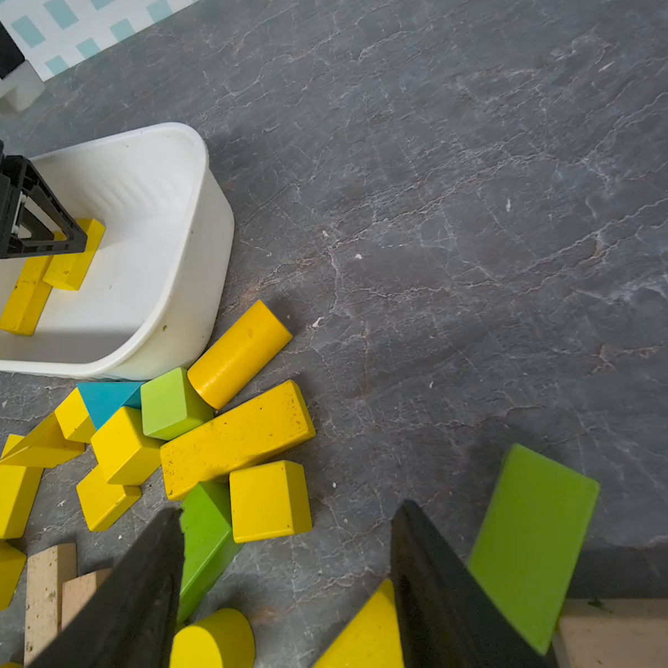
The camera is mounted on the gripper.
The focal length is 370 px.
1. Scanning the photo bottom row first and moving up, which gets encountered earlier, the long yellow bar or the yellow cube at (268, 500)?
The yellow cube.
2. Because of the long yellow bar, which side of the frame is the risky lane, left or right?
Left.
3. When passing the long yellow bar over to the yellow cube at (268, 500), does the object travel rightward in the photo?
Yes.
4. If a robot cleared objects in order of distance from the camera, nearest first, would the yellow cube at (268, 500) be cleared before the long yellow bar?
Yes.
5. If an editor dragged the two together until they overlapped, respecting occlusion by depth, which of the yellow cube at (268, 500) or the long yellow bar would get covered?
The long yellow bar.
